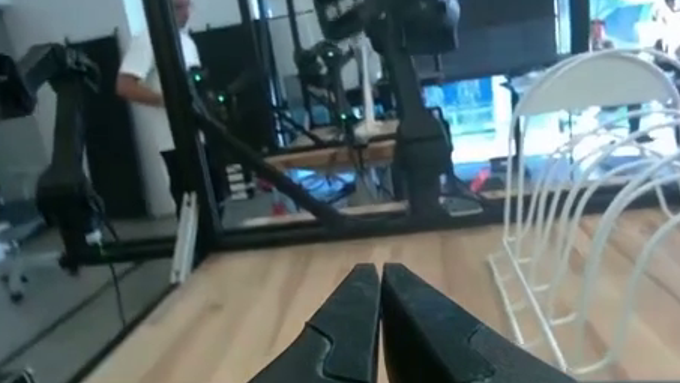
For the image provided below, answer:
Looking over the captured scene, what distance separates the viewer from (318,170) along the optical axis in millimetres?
2145

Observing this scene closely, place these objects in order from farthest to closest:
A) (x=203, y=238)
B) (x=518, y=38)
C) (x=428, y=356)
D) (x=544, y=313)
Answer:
(x=518, y=38)
(x=203, y=238)
(x=544, y=313)
(x=428, y=356)

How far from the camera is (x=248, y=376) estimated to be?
44.7cm

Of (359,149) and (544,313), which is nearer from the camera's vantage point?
(544,313)

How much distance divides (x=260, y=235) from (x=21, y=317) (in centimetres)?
283.2

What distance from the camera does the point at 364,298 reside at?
0.282 feet

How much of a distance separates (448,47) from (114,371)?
504 millimetres

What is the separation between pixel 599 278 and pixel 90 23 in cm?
488.5

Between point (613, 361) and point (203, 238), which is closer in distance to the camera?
point (613, 361)

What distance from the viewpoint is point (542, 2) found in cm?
417.5

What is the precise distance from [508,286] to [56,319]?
2.983m

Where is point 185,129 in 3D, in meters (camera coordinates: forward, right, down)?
(0.763, -0.239, -0.095)

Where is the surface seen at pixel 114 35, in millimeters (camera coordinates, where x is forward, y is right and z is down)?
(4413, -2010, -1393)

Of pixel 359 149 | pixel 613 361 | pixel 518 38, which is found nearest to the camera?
pixel 613 361

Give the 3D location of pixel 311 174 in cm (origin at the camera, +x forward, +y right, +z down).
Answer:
(210.9, -12.1, -7.0)

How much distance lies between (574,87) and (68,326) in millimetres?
2885

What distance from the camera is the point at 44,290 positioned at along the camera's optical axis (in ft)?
10.853

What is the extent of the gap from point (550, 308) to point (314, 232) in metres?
0.408

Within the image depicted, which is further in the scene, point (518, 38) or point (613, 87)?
point (518, 38)

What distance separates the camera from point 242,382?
43.9 cm

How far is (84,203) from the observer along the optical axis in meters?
0.811

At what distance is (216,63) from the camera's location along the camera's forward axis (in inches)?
140.58

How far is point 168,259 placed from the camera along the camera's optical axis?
83.9 cm
